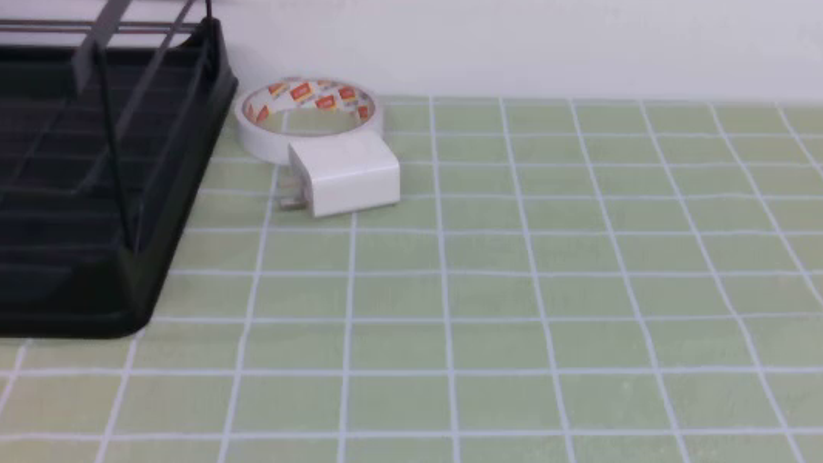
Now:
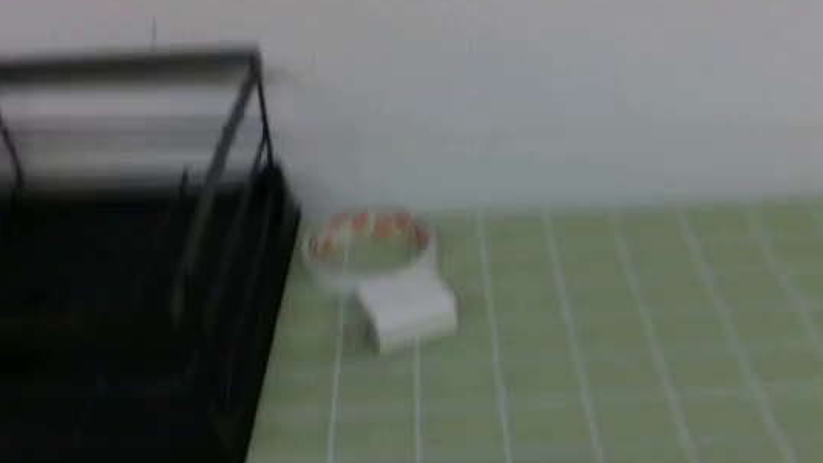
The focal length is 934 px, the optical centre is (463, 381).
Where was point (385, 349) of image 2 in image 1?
[319, 212]
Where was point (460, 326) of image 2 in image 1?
[404, 198]
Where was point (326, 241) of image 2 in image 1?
[263, 108]
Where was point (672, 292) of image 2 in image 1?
[631, 179]
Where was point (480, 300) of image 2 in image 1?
[426, 175]
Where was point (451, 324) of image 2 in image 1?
[392, 193]
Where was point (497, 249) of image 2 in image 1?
[447, 130]
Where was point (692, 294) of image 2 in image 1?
[652, 181]
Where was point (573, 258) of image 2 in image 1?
[528, 143]
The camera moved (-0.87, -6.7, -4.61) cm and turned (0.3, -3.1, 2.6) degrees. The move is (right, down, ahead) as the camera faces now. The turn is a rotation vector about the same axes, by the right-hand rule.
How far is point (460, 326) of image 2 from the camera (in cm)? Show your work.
Same point in image 1: (404, 198)
Lens distortion: small
With the camera's turn undone = (404, 198) rotated by (-0.3, 3.1, -2.6) degrees = (447, 205)
Shift in y = 205 − 326 = -121 px
Pixels from centre = 205 − 381 = -176 px
Depth = (focal length × move down − pixels from centre × move ahead) ÷ shift = (934 × (-6.7) − (-176) × (-4.61)) ÷ (-121) = (-6257.8 − 811.36) ÷ (-121) = -7069.16 ÷ (-121) = 58.4 cm
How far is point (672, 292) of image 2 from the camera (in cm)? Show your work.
Same point in image 1: (631, 179)
Lens distortion: small
With the camera's turn undone = (631, 179) rotated by (-0.3, 3.1, -2.6) degrees = (674, 173)
Shift in y = 173 − 292 = -119 px
Pixels from centre = 173 − 381 = -208 px
Depth = (focal length × move down − pixels from centre × move ahead) ÷ shift = (934 × (-6.7) − (-208) × (-4.61)) ÷ (-119) = (-6257.8 − 958.88) ÷ (-119) = -7216.68 ÷ (-119) = 60.6 cm
